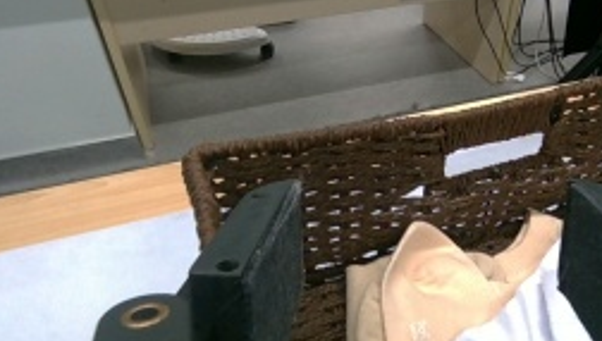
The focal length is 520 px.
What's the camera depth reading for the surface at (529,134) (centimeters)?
33.4 centimeters

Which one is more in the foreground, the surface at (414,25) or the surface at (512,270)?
the surface at (512,270)

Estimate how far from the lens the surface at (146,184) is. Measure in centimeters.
48.8 centimeters

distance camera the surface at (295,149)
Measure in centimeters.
29.2 centimeters

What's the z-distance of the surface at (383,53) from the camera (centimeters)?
199.4 centimeters

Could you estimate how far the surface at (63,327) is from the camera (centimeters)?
35.2 centimeters

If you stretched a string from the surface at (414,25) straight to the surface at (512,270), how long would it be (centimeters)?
201.3 centimeters

